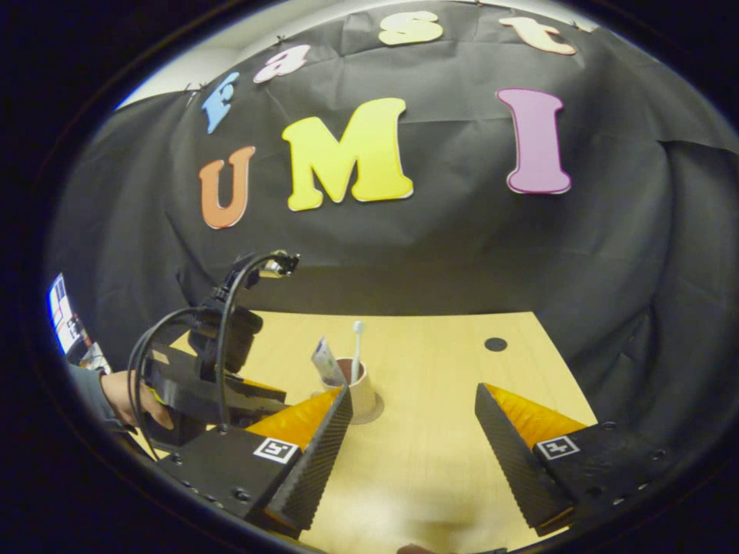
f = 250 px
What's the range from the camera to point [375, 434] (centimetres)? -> About 30.8 centimetres from the camera.
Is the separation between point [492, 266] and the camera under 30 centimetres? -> no
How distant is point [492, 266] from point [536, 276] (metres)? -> Approximately 0.122 metres.
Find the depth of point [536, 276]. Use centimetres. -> About 51.5 centimetres from the camera.
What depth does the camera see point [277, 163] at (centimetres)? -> Somewhere near 65.5 centimetres.
